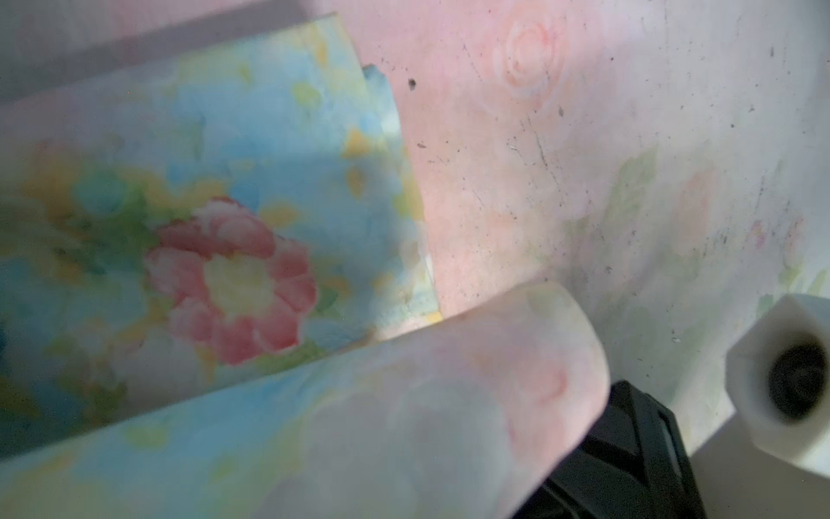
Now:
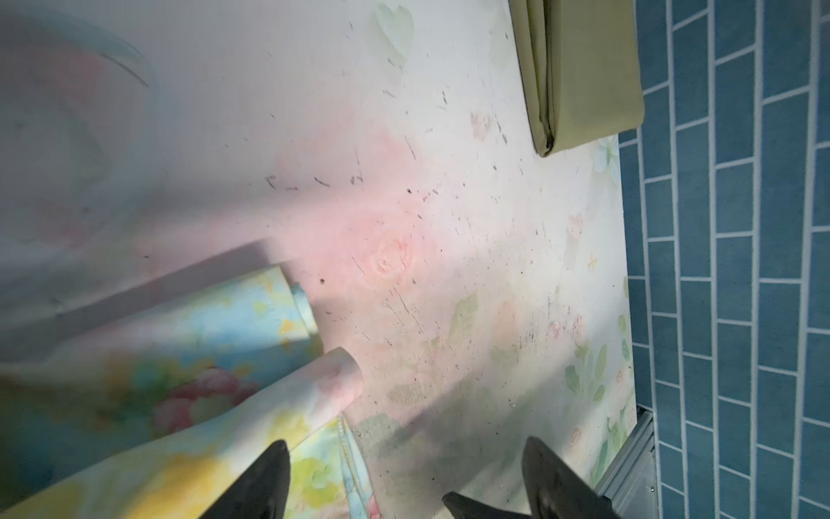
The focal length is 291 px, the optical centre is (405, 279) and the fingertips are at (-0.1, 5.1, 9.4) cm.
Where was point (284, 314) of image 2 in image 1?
[351, 118]
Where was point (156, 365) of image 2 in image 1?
[122, 177]
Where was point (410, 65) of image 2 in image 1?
out of view
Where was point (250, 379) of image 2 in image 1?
[294, 236]
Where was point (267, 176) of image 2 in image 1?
out of view
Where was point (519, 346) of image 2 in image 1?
[703, 252]
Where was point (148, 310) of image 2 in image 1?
[107, 76]
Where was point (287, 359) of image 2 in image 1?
[360, 212]
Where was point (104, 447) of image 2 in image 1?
[79, 313]
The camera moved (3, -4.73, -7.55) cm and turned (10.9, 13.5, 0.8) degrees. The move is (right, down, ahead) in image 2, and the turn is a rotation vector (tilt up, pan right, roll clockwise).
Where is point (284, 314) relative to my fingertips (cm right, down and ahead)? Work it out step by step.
Match in image 1: (351, 118)
Lens distortion: small
With the camera's turn undone = (351, 118) rotated by (-10.9, -13.5, -0.8) degrees = (281, 177)
Disparity in y = 177 - 314 = -137 px
Pixels from centre = 177 - 279 = -102 px
Depth = (focal length · move down - pixels from centre · move ahead) / disparity = (291 · (-4.73) - (-102) · (-7.55)) / (-137) = (-1376.43 - 770.1) / (-137) = -2146.53 / (-137) = 15.7 cm
Right of the camera ≈ -6.5 cm
Down from the camera ≈ 1.7 cm
Offset = (right, down, depth) - fingertips = (-6.5, 1.7, 15.7) - (-0.1, 5.1, 9.4) = (-6.4, -3.4, 6.3) cm
Would the fingertips close on that exact spot? no
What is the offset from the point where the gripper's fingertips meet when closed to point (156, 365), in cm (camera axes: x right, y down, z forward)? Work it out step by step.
Match in image 1: (122, 177)
Lens distortion: small
With the camera's turn undone = (122, 177) rotated by (-10.9, -13.5, -0.8) degrees = (-31, 219)
Disparity in x = -31 - 156 = -187 px
Pixels from centre = -31 - 405 = -436 px
Depth = (focal length · move right - pixels from centre · move ahead) / disparity = (291 · 3 - (-436) · (-7.55)) / (-187) = (873 - 3291.8) / (-187) = -2418.8 / (-187) = 12.9 cm
Right of the camera ≈ -11.1 cm
Down from the camera ≈ 3.5 cm
Offset = (right, down, depth) - fingertips = (-11.1, 3.5, 12.9) - (-0.1, 5.1, 9.4) = (-11.0, -1.6, 3.5) cm
Would the fingertips close on that exact spot? no
